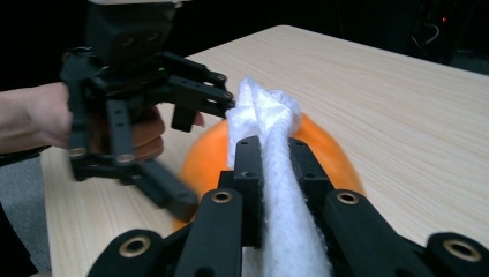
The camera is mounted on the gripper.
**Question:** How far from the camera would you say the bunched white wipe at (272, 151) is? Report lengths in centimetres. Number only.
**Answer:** 9.2

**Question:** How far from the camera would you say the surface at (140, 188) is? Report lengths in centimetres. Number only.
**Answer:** 13.6

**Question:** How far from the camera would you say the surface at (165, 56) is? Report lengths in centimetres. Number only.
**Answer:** 19.1

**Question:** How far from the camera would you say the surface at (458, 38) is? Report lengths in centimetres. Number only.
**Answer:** 127.7

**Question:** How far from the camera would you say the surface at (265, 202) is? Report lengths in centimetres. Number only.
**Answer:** 7.6

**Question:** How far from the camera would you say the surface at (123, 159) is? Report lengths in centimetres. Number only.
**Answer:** 13.2

